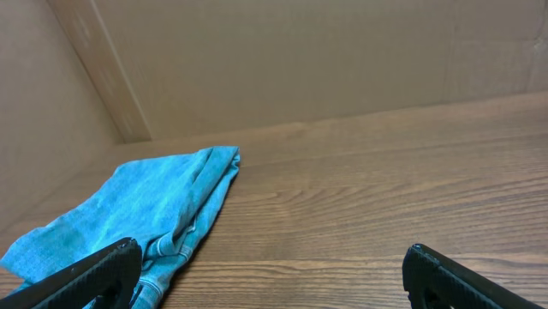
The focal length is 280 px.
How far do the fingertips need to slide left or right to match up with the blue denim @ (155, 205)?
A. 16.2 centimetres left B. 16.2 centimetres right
A
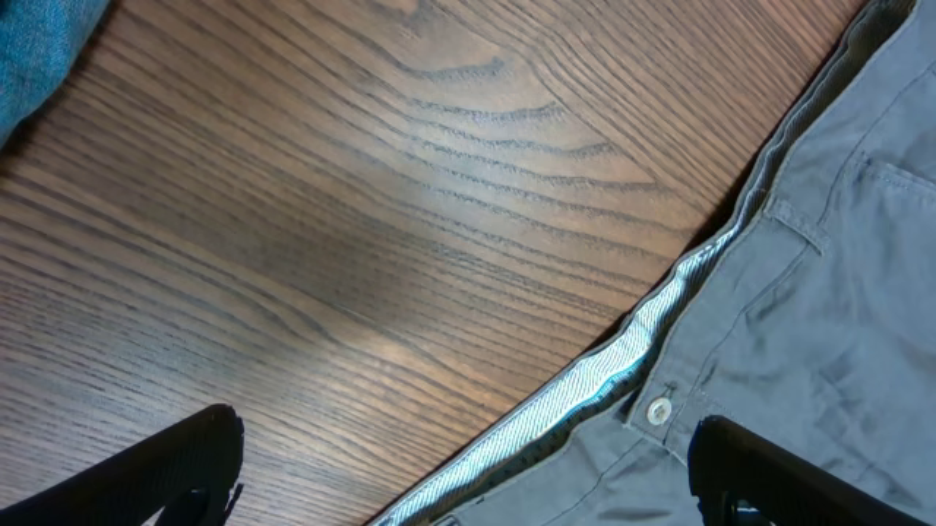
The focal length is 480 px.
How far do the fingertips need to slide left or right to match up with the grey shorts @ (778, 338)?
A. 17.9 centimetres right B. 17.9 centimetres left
A
